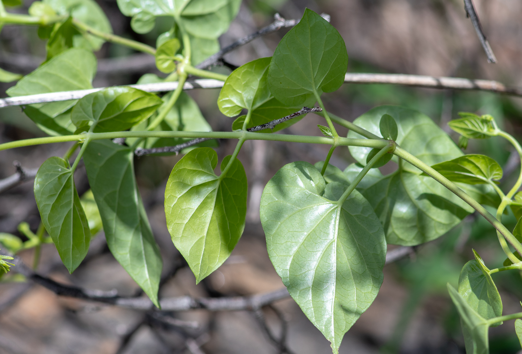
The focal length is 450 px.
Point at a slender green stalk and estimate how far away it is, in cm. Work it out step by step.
Position in the image: (114, 37)
Edge pixels: (72, 23), (155, 52)
Size in pixels = √((155 - 72)² + (52 - 23)²) = 88 px
Physical size ≈ 4.6 cm
Distance from the camera = focal length × physical size / size in pixels = 450 × 4.6 / 88 = 23.5 cm
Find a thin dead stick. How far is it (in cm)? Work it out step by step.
Position in the image: (201, 140)
Edge pixels: (135, 154), (320, 110)
Size in pixels = √((320 - 135)² + (154 - 110)²) = 190 px
Physical size ≈ 8.1 cm
Distance from the camera = focal length × physical size / size in pixels = 450 × 8.1 / 190 = 19.2 cm
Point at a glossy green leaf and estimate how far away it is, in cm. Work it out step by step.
Position in the image: (323, 246)
Edge pixels: (290, 164), (353, 323)
Size in pixels = √((353 - 290)² + (323 - 164)²) = 171 px
Physical size ≈ 6.0 cm
Distance from the camera = focal length × physical size / size in pixels = 450 × 6.0 / 171 = 15.8 cm
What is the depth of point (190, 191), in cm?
17.2
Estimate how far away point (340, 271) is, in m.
0.159
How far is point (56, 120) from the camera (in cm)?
21.1
